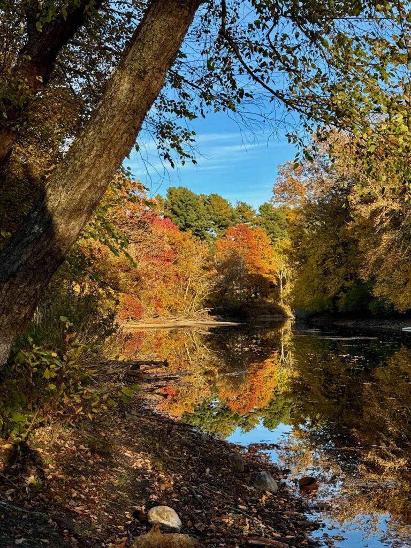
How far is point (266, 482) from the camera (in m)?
5.016
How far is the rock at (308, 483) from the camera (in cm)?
517.6
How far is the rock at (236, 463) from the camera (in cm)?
553.1
